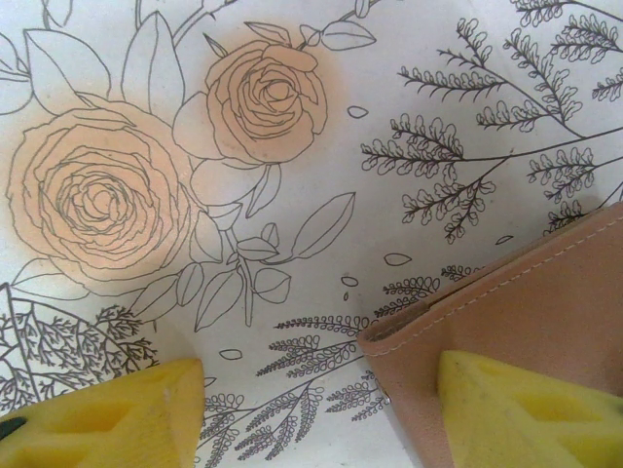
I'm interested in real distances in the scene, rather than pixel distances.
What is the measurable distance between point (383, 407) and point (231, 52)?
9.7 centimetres

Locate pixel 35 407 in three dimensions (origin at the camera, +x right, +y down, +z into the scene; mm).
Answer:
(-51, 31, 68)

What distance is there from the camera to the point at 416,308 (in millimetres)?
97

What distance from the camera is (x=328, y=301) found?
0.313 feet

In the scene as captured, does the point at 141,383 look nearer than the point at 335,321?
Yes

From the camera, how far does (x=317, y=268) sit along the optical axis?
93 millimetres

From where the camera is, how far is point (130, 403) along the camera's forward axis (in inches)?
2.78

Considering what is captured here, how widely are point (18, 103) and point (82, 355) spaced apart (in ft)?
0.187

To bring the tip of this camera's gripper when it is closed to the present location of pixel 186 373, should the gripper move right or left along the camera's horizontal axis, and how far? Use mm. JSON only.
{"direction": "left", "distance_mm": 30}

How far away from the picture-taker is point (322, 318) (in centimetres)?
9.6

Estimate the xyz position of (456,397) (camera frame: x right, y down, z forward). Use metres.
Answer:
(0.031, 0.035, 0.082)

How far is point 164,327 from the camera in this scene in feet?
0.297

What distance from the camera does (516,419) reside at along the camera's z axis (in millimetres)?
61

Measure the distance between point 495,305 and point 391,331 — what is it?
0.026 meters

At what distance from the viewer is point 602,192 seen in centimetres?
10.0

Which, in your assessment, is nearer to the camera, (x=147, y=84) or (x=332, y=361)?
(x=147, y=84)

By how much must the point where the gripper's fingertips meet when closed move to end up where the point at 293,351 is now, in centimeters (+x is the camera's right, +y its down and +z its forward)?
(-0.7, -0.5, 0.3)

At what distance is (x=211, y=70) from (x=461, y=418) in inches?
3.58

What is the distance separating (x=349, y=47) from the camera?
8.3 centimetres

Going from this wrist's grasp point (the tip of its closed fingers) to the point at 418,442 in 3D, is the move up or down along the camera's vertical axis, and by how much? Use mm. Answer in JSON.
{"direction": "down", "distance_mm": 19}

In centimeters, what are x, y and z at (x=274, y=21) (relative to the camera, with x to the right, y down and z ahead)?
(-0.8, -4.5, 8.0)

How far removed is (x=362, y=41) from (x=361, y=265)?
5.2 centimetres

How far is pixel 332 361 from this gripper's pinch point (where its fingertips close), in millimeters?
6

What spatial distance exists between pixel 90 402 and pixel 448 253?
0.085 meters
